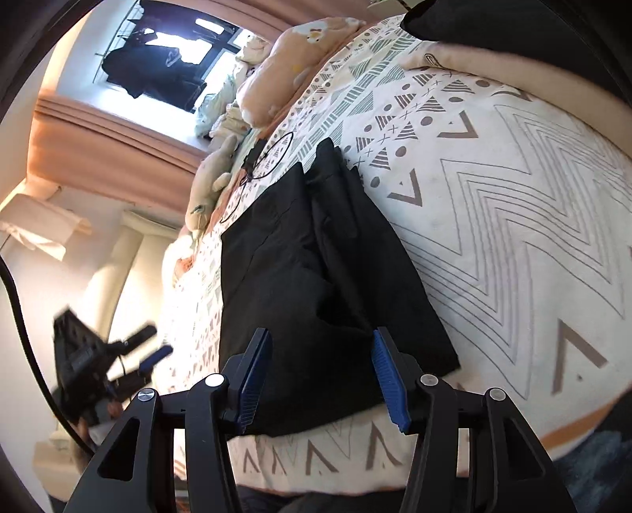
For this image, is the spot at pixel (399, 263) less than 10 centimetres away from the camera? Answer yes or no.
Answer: no
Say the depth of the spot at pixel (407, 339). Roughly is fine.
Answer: 14 centimetres
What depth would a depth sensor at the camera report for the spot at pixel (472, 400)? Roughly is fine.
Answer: 6 centimetres
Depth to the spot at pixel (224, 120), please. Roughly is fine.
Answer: 129 centimetres
